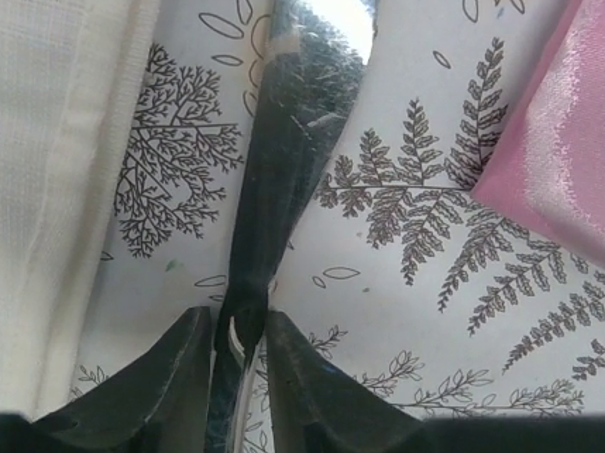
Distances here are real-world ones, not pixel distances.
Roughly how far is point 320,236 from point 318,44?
47mm

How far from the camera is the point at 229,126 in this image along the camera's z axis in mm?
128

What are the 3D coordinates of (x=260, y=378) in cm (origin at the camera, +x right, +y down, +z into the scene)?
(-1.2, 4.4, 15.9)

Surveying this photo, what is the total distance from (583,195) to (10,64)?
128 mm

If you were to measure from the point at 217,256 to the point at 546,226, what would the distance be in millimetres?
78

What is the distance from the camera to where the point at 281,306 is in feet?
0.490

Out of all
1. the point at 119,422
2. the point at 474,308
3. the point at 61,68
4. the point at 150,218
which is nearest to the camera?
the point at 119,422

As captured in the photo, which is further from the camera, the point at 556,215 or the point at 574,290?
the point at 574,290

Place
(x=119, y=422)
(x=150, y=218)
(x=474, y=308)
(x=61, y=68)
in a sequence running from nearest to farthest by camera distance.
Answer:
1. (x=119, y=422)
2. (x=61, y=68)
3. (x=150, y=218)
4. (x=474, y=308)

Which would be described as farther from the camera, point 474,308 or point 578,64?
point 474,308

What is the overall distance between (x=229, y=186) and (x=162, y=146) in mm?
19

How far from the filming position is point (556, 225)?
0.132 metres

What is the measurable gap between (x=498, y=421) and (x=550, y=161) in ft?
0.340

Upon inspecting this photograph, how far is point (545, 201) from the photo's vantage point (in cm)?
13.0

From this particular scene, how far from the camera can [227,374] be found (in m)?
0.154

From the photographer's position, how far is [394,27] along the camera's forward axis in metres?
0.124

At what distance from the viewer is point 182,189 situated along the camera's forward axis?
0.437 ft

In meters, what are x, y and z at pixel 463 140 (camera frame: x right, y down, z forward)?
(0.038, -0.020, 0.136)

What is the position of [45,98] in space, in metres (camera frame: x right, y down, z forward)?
(-0.056, -0.028, 0.117)

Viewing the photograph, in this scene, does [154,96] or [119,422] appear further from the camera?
[154,96]

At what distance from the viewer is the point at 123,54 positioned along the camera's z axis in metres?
0.115

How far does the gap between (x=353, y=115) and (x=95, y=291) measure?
79 millimetres

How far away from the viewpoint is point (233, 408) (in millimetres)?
159
